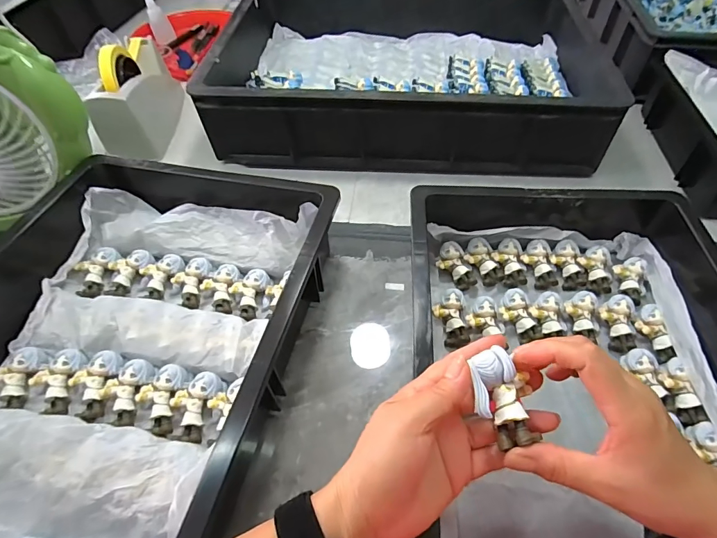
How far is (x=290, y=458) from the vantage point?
0.360 meters

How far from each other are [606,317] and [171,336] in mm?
447

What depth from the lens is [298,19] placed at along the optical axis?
0.782 meters

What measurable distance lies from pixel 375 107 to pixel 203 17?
0.593 metres

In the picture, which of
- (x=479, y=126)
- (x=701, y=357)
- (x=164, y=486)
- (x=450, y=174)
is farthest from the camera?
(x=450, y=174)

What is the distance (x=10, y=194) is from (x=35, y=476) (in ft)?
1.127

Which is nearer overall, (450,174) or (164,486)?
(164,486)

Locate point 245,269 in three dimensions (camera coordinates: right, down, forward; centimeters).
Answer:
(-12.5, 0.0, 46.4)

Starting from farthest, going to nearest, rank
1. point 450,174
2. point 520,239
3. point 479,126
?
1. point 450,174
2. point 479,126
3. point 520,239

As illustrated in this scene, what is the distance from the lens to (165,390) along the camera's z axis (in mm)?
377

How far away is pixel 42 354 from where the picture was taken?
412 millimetres

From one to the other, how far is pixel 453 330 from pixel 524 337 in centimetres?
7.8

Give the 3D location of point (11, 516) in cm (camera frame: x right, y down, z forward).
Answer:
(-26.9, 19.4, 33.5)

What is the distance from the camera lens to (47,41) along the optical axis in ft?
2.389

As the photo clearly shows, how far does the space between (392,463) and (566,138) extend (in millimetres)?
510

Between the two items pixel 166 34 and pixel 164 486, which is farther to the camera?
pixel 166 34

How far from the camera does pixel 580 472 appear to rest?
21.6 centimetres

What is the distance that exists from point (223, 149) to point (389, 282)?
0.326 meters

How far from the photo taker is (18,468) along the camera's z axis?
0.340 m

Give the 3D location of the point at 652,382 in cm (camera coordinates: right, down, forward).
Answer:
(28.1, 10.9, 35.4)

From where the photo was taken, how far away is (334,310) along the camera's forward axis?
0.454 m

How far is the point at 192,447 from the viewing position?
0.341 meters

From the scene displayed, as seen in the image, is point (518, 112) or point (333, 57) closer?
point (518, 112)
